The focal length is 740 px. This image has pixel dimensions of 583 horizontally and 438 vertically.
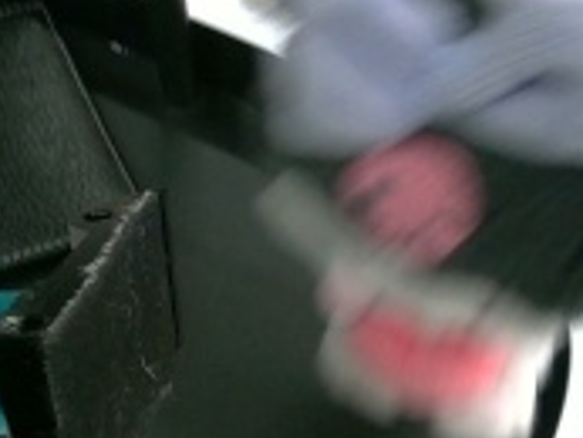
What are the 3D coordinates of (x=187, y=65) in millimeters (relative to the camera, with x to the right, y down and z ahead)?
(-32, -48, 239)

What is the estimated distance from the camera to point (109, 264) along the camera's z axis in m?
0.092

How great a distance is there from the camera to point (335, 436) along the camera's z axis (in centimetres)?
19.9

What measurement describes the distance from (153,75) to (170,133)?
2.3 centimetres

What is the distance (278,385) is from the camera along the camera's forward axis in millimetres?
207

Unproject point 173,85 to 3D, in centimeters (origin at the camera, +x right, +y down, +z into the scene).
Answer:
(-3.7, -4.3, 24.6)

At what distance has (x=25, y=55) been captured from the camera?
0.247 m

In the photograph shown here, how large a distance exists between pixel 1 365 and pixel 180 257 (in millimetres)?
150

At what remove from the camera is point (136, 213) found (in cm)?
10.4

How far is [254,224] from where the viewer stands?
23.3cm

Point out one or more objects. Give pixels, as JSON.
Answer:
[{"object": "plush toy", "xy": [486, 163]}]

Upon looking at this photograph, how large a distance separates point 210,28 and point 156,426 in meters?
0.119

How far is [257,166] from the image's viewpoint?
0.244 meters

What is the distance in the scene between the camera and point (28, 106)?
0.235 m
